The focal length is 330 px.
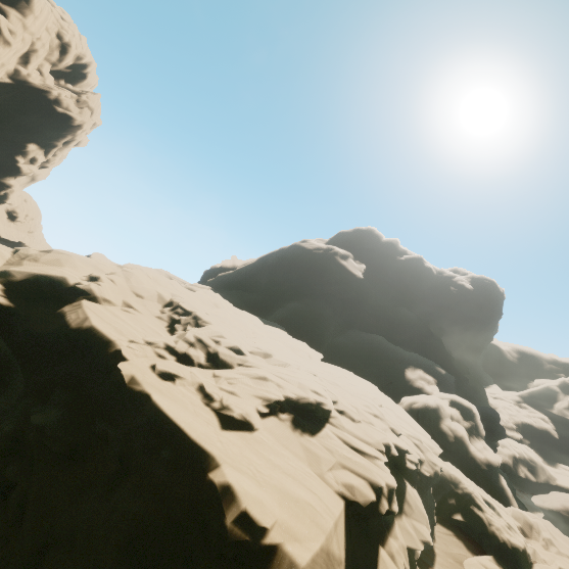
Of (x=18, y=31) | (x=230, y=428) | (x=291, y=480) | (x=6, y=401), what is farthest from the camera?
(x=18, y=31)

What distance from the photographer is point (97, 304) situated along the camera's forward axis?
614 inches

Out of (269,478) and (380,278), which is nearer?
(269,478)

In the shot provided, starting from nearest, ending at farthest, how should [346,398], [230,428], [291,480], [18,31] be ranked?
[291,480] < [230,428] < [346,398] < [18,31]

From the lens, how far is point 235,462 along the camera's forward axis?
9989 mm

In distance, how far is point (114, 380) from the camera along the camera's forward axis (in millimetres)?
12050

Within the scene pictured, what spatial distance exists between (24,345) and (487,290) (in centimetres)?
6310

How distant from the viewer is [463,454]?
1051 inches

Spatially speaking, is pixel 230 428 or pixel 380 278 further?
pixel 380 278

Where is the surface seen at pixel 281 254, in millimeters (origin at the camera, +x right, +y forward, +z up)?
(-490, 55558, 5067)

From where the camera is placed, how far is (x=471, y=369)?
51041 millimetres

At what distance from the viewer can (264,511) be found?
8667 mm

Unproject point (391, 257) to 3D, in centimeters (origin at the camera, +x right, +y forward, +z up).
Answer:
(2056, 6245, 511)

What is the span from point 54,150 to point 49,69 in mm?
13505

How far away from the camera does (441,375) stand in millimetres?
38275

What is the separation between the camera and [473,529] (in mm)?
18160

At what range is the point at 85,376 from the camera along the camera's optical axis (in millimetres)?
12577

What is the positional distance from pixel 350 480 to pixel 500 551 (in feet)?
41.5

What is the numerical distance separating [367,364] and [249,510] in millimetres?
34224

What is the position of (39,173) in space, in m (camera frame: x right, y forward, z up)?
(-53.87, 71.64, 24.52)

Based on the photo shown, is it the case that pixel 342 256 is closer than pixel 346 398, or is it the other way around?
pixel 346 398

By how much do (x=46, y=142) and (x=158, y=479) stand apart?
66728 mm

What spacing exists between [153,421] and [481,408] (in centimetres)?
4434
